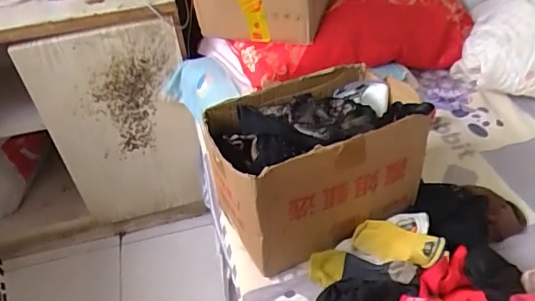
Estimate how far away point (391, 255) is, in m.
0.724
